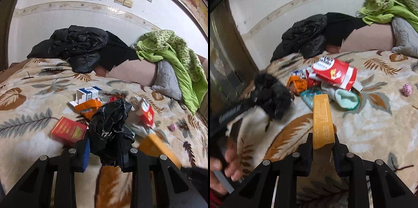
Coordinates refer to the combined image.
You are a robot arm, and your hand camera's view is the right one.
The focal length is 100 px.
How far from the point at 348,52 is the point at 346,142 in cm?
52.2

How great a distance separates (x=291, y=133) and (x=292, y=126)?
2.0 centimetres

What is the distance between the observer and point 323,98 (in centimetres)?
16.0

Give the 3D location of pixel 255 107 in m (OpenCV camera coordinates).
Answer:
(-0.227, 0.012, 0.336)

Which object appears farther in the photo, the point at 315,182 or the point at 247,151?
the point at 247,151

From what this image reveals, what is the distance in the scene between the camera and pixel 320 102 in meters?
0.155

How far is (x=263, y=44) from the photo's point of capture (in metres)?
0.866

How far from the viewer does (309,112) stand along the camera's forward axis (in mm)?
229

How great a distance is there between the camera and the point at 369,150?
0.389ft

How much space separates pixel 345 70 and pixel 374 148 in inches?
6.26

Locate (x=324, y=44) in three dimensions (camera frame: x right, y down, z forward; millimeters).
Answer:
(56, -365, 524)

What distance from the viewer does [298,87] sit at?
26.6 centimetres

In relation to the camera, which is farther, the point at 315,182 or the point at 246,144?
the point at 246,144

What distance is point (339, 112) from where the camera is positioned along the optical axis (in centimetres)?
19.8

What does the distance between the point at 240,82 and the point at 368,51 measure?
1.166 m

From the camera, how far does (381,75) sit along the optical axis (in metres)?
0.236

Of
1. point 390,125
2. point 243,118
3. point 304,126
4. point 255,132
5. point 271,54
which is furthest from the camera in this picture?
point 271,54

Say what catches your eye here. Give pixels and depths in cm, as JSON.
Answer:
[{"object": "yellow box", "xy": [322, 118], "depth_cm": 12.8}, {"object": "bed", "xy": [379, 128], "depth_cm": 13.9}]
